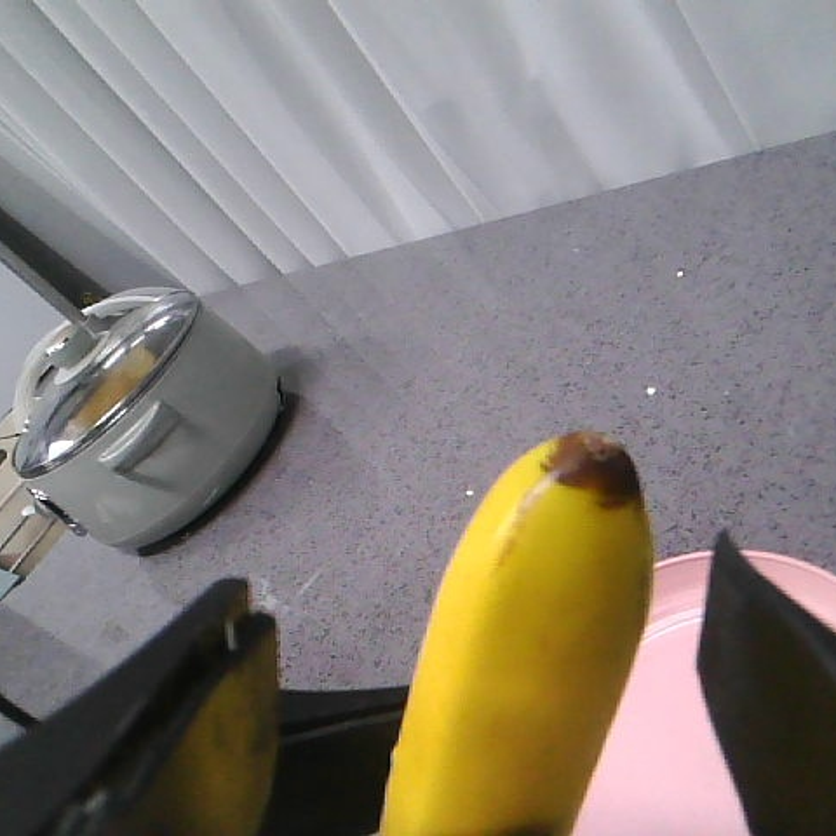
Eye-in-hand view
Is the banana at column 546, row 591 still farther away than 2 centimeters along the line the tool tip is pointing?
no
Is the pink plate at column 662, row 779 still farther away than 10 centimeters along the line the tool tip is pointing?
yes
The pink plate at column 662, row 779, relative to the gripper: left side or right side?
right
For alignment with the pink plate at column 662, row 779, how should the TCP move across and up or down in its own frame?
8.1 centimeters right and 21.6 centimeters down
